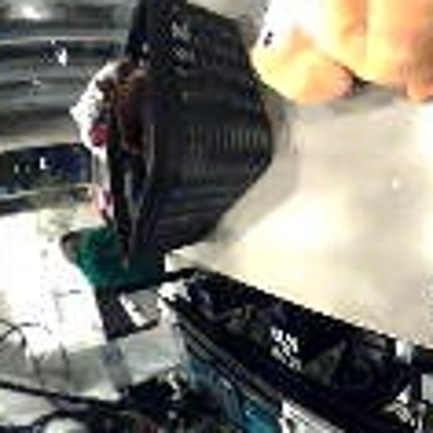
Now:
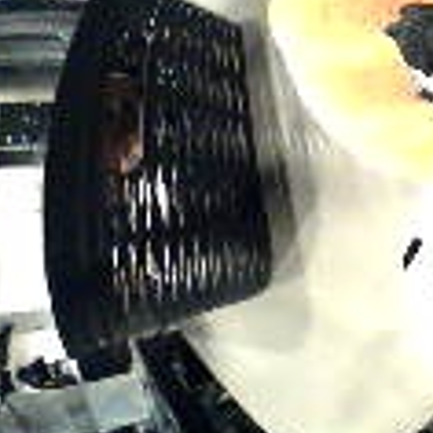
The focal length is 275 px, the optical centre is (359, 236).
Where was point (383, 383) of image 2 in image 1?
[345, 174]
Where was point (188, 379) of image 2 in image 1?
[214, 307]
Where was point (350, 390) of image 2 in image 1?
[329, 195]
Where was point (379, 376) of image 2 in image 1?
[342, 170]
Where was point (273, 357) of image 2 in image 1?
[279, 213]
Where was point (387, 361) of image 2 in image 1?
[344, 157]
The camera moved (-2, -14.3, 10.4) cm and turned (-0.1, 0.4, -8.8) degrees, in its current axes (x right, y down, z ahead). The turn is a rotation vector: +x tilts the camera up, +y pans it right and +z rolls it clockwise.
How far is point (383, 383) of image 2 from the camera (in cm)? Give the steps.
In image 1: (345, 174)
Lens distortion: too large to triangulate
Estimated depth ≈ 14.6 cm
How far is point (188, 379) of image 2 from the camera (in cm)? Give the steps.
In image 1: (214, 307)
Lens distortion: too large to triangulate
Estimated depth ≈ 36.9 cm
